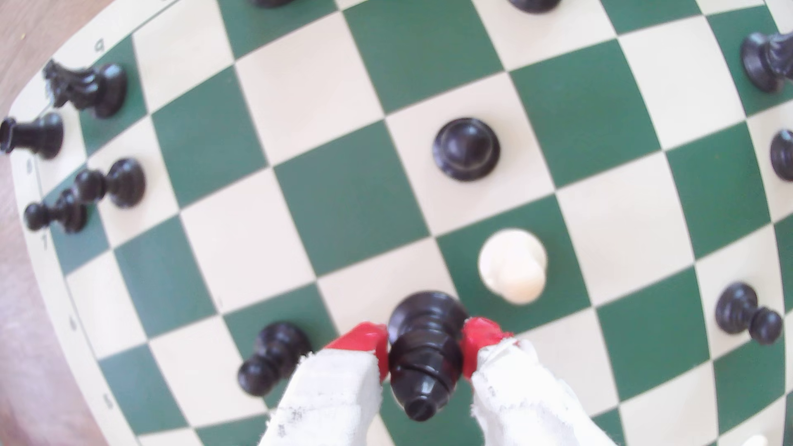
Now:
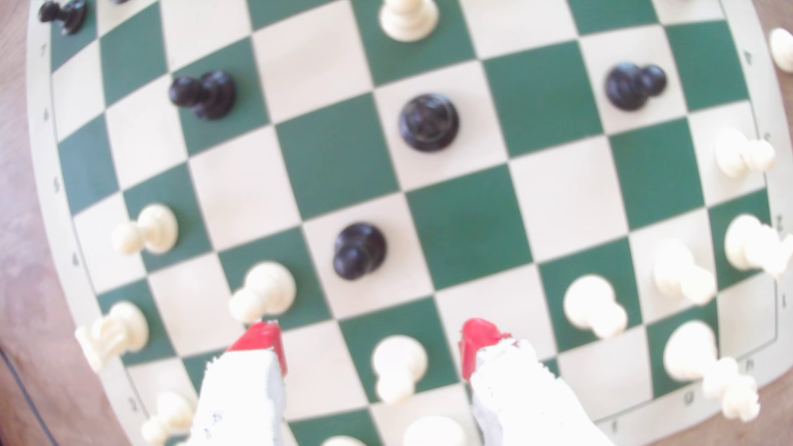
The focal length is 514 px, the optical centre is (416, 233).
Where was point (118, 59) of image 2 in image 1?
[146, 288]
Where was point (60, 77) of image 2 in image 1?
[76, 287]
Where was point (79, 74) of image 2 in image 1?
[100, 292]
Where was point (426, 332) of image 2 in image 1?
out of view
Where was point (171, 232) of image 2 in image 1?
out of view
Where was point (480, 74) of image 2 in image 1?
[596, 328]
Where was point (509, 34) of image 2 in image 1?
[628, 276]
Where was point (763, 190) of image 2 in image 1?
out of view
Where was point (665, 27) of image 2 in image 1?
[778, 226]
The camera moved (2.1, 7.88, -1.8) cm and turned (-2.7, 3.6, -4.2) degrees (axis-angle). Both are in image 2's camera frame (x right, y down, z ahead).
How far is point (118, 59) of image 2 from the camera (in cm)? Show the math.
Match in image 1: (146, 288)
Lens distortion: too large to triangulate
Depth ~ 16.8 cm
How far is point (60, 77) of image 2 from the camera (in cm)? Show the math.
Match in image 1: (76, 287)
Lens distortion: too large to triangulate
Depth ~ 17.0 cm
